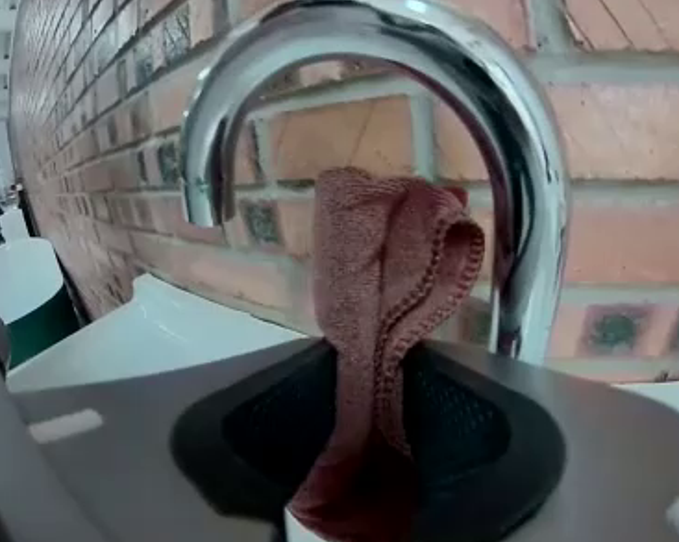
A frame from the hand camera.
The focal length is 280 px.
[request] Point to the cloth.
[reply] [382, 291]
